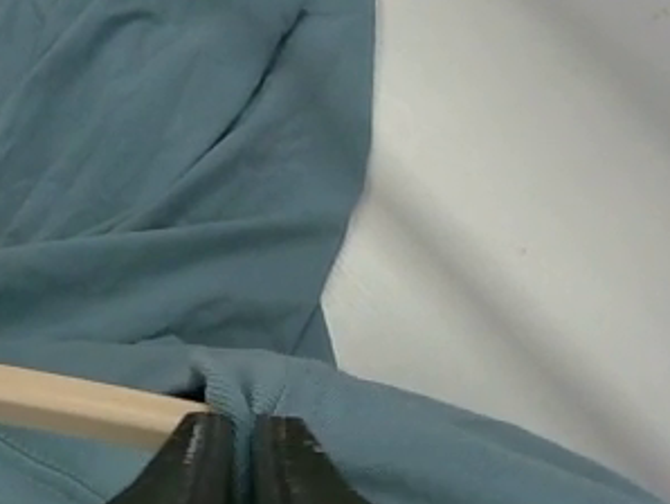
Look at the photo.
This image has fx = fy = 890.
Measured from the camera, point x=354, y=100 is 19.7 in away.
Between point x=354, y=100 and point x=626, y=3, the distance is 7.2 in.
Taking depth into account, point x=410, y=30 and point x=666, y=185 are 6.7 in apart.
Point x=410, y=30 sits 20.9 in from the camera.
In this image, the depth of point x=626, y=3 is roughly 22.0 in.
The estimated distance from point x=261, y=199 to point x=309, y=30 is 4.1 in.
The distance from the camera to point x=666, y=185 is 20.7 in.
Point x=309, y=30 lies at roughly 19.6 in from the camera.
